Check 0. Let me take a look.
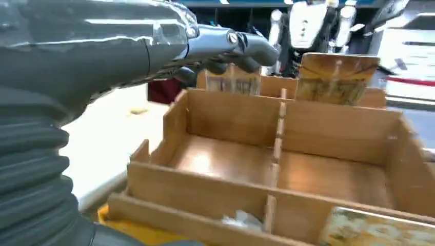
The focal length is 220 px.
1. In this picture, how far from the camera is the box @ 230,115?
20.4 centimeters.
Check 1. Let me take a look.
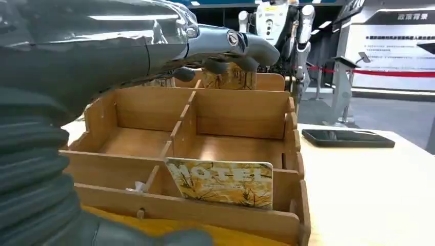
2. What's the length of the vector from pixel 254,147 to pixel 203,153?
4.9 centimeters.
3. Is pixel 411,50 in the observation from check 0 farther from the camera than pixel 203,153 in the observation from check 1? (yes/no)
Yes.
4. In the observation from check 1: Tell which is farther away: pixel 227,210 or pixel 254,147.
Pixel 254,147.
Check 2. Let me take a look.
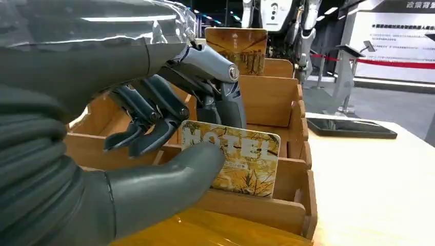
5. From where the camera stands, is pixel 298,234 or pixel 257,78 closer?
Pixel 298,234.
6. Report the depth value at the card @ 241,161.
11.2 centimeters.
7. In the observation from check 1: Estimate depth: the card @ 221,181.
10.6 centimeters.
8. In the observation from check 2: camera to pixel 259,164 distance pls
11.1 centimeters.
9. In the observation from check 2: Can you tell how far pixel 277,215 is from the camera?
11.7 centimeters.
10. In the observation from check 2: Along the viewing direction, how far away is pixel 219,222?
12.3 centimeters.
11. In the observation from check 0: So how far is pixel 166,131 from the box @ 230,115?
6.0 centimeters.
